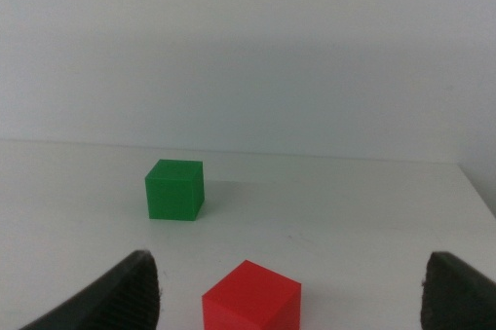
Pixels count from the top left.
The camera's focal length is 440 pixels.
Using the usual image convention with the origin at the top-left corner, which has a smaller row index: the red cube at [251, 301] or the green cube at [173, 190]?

The green cube.

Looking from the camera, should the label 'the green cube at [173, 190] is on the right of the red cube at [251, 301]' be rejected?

Yes.

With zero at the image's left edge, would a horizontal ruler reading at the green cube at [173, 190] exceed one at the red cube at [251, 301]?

No.

